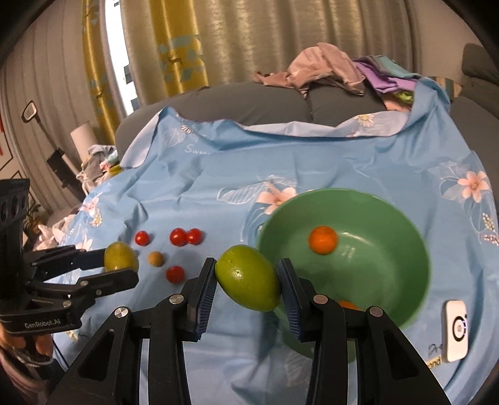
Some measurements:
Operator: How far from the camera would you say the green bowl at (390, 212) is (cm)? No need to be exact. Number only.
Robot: 21
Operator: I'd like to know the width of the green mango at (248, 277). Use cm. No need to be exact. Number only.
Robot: 3
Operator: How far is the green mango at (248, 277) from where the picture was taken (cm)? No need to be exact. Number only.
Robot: 10
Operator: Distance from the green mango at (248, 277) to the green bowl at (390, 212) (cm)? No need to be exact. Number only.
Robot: 22
